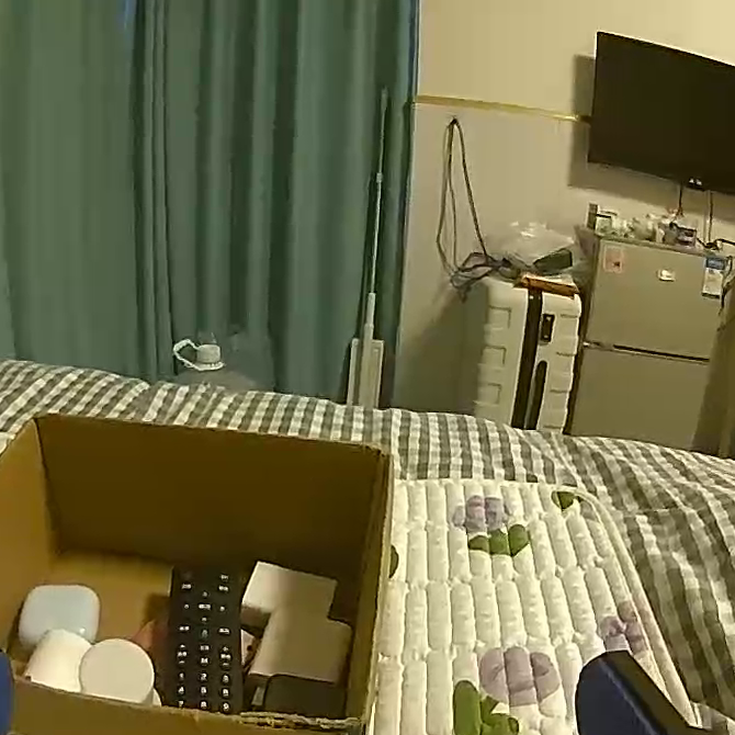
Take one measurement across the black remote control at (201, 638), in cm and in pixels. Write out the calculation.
Physical size ≈ 4.1 cm
Endpoints: (166, 635), (240, 643)
Size in the image = √((240 − 166)² + (643 − 635)²) = 74 px
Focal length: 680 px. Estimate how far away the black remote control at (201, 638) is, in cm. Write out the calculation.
Distance from the camera = focal length × physical size / size in the image = 680 × 4.1 / 74 = 37.7 cm
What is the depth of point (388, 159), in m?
2.025
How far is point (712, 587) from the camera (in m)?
0.342
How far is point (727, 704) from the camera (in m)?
0.279
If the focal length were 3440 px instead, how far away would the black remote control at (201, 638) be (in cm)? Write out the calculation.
Distance from the camera = focal length × physical size / size in the image = 3440 × 4.1 / 74 = 190.6 cm
